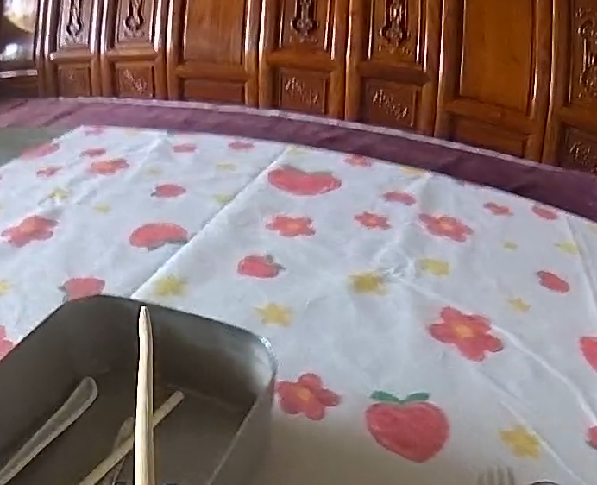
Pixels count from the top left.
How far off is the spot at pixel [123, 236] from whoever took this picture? 44.6 centimetres
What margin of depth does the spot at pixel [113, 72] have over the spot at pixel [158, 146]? 76.8 centimetres
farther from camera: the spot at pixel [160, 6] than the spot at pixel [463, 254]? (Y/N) Y
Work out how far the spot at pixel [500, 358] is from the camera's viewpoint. 34.2 centimetres
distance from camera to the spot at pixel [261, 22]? 129.2 centimetres
